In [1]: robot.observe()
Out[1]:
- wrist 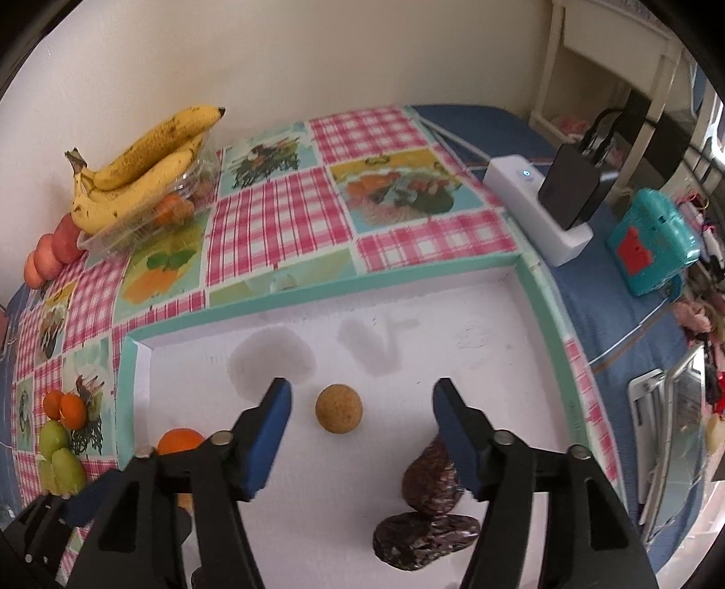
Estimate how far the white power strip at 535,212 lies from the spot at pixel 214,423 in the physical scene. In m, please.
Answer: around 0.292 m
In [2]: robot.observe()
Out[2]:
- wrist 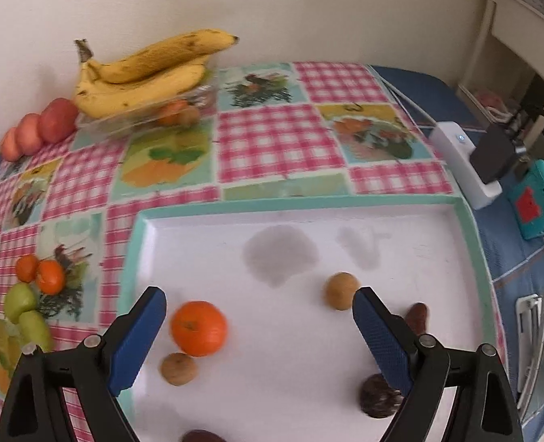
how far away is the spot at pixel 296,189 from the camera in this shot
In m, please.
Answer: around 0.221 m
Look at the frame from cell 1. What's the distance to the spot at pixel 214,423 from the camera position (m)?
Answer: around 0.151 m
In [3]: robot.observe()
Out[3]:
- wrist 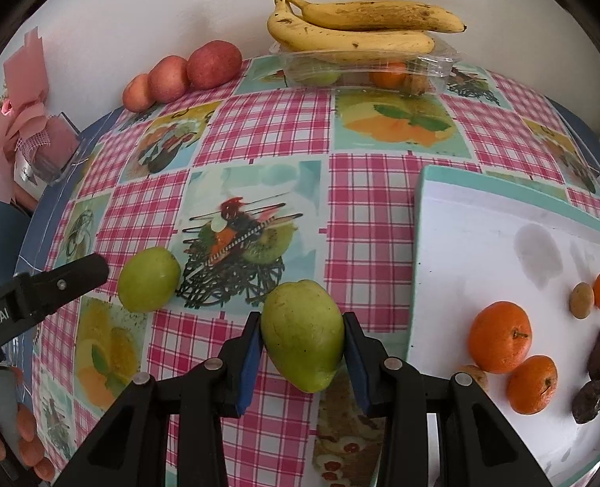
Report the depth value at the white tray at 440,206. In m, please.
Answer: around 0.142 m
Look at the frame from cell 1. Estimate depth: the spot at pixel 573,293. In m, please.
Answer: around 0.183 m
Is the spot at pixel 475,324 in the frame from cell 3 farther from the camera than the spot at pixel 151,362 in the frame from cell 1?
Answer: no
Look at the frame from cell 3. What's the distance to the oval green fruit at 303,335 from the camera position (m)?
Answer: around 0.092 m
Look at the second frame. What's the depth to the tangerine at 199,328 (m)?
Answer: around 0.138 m
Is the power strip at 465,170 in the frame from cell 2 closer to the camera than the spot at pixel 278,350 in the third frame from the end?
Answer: no
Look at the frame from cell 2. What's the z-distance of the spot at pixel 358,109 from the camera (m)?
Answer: around 0.292 m
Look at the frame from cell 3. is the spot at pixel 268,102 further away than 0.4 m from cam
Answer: no
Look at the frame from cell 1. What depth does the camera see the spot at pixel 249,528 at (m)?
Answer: around 0.117 m
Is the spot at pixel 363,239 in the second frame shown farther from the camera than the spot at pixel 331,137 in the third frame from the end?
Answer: no
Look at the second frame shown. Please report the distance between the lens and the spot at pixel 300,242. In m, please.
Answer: around 0.200 m
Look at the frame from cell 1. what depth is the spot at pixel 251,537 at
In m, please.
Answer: around 0.114 m
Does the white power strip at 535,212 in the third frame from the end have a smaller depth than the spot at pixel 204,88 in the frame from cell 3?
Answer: yes
